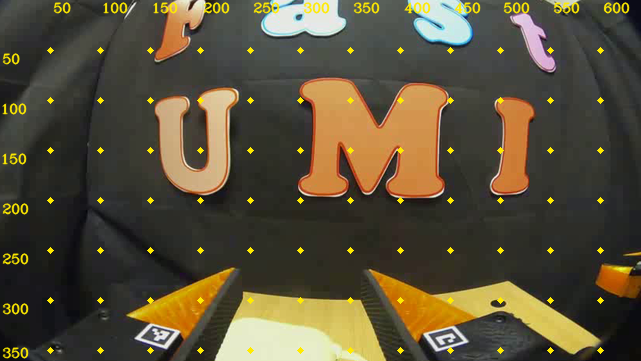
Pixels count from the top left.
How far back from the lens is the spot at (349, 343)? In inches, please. 24.2 inches.
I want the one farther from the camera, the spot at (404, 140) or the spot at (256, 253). The spot at (256, 253).
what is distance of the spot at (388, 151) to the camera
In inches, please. 24.6 inches.
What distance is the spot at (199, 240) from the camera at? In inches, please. 28.7 inches.
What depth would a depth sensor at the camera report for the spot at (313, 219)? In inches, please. 26.9 inches.
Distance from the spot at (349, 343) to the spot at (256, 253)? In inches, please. 17.4 inches.
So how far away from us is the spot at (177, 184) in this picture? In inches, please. 27.5 inches.
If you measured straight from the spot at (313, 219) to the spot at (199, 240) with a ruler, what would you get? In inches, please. 15.4 inches.
